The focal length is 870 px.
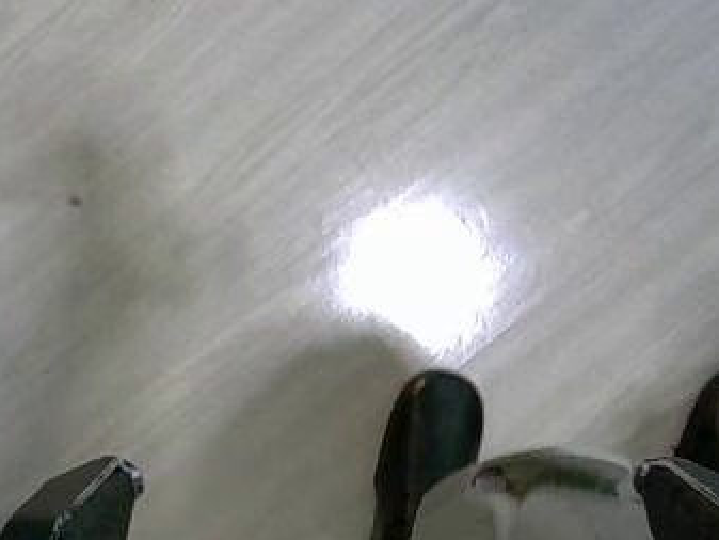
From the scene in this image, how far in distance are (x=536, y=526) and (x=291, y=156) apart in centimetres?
38.6

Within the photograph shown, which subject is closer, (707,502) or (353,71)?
(707,502)

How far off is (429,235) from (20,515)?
544 mm

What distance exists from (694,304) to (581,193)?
0.12 metres

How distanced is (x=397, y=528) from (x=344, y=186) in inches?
9.45

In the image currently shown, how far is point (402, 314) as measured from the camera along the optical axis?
2.033 feet

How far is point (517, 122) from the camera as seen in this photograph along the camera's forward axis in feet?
2.04

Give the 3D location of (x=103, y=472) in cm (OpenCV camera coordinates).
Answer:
(-3.0, 2.3, 9.8)

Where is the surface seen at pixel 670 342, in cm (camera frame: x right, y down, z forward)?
(22.3, 5.3, 63.0)

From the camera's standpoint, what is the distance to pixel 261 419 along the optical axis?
2.013ft

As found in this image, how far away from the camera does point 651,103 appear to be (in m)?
0.63

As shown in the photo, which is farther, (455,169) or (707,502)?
(455,169)

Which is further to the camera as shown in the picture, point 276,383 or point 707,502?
point 276,383

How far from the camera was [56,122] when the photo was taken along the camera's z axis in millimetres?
600

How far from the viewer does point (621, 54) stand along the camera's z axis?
2.048ft

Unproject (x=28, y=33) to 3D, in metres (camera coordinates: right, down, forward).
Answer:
(-0.225, -0.160, 0.596)

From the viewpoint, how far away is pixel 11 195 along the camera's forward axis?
1.968 ft

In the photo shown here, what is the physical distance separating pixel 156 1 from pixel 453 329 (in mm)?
305

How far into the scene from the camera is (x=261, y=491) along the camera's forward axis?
0.61m

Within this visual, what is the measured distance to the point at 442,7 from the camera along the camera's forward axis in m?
0.61

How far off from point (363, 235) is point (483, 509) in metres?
0.33
